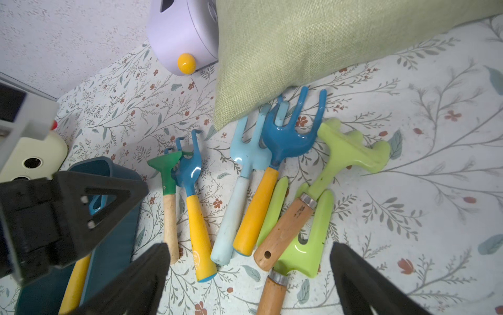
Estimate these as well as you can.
Report fingertip-to-pale blue fork at (x=245, y=155) range.

16.3 centimetres.

